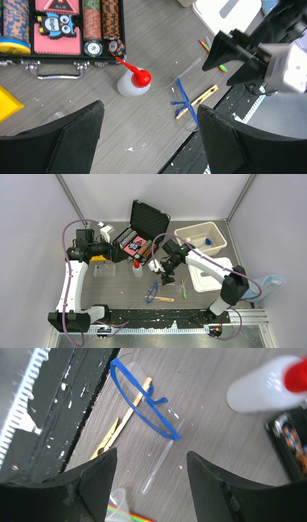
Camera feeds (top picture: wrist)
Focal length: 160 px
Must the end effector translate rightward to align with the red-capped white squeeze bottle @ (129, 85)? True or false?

false

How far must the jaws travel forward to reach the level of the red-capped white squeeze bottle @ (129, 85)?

About 121 millimetres along the axis.

